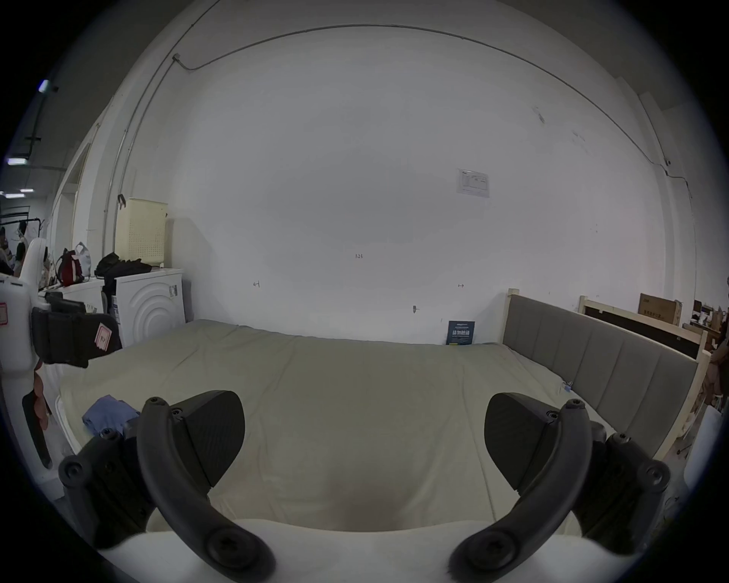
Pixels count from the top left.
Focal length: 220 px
For point 221,419 and point 229,136, which is farther from the camera?
Answer: Point 229,136 is further away.
Depth reading at point 357,215?
Answer: I'd estimate 117.5 centimetres.
Given 200 centimetres, is point 412,157 nearer the camera than that? Answer yes or no.
Answer: Yes.
